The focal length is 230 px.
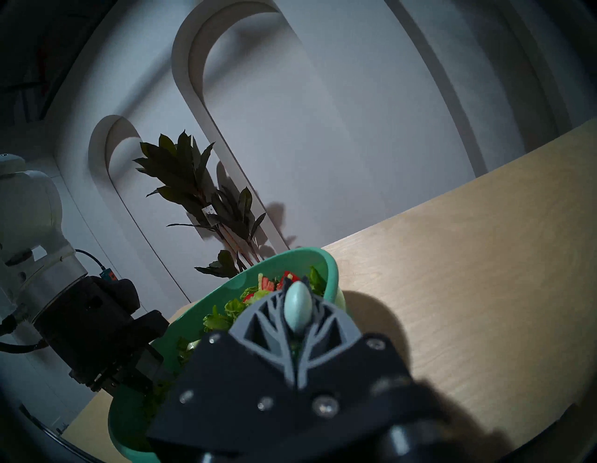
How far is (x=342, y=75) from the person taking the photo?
1124 millimetres

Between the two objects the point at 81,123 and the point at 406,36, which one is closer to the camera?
the point at 406,36

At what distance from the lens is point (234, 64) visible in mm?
1396

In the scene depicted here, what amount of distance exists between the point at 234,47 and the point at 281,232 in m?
1.343

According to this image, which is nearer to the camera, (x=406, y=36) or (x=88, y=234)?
(x=406, y=36)

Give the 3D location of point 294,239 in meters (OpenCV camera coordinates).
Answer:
(-0.011, 0.062, 1.747)

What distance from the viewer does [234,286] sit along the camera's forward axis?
0.311 metres

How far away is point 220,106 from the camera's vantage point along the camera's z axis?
1521 millimetres

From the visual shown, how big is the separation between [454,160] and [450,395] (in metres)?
1.362

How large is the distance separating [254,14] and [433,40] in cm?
112.9

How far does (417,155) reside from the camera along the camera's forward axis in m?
1.173

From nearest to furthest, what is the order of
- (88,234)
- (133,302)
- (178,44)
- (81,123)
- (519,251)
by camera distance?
(519,251)
(133,302)
(178,44)
(81,123)
(88,234)

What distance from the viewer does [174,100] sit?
1.381 m

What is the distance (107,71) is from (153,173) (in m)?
1.176

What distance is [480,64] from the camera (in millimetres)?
1040

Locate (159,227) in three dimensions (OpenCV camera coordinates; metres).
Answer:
(-1.274, -0.038, 2.029)

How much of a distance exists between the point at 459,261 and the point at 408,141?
1170 millimetres

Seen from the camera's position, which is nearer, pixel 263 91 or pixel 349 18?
pixel 349 18

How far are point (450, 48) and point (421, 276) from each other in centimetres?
159.9

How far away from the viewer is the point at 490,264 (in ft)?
0.596

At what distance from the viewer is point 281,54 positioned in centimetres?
130.9

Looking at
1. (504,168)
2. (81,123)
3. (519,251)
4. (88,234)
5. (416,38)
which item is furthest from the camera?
(88,234)

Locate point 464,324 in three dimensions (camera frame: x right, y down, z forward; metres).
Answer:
(0.125, 0.068, 0.150)
